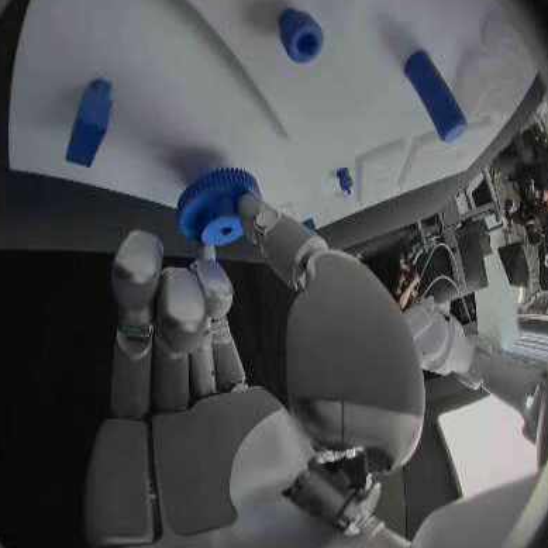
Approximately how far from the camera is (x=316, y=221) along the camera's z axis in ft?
1.038

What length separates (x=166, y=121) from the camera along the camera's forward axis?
0.077 meters

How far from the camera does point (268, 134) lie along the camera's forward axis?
113mm

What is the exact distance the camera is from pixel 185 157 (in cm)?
10.6

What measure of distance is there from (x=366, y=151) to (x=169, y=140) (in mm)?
164

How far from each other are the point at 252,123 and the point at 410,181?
258 mm

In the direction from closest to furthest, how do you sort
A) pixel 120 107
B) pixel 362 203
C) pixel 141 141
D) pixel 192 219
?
pixel 120 107 < pixel 141 141 < pixel 192 219 < pixel 362 203

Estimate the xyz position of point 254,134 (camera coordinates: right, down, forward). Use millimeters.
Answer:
(-11, -73, 110)

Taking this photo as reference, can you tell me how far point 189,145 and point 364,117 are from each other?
11.7cm

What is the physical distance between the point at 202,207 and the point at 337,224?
1.111 ft

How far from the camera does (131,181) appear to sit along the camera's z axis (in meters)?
0.101

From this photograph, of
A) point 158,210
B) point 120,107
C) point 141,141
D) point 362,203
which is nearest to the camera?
point 120,107

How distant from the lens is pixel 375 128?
0.122 meters

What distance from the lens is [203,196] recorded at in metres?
0.105

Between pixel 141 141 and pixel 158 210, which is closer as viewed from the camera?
pixel 141 141

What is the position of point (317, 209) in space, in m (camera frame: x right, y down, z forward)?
(0.063, -0.074, 0.262)

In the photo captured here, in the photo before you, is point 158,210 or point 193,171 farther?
point 158,210

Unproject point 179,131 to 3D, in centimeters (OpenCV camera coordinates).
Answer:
(-5.1, -6.6, 8.7)

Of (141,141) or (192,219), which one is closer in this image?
(141,141)

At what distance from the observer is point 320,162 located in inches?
6.26

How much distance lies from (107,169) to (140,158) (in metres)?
0.023

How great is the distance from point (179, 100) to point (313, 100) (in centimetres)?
6.9

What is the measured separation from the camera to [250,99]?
85 millimetres
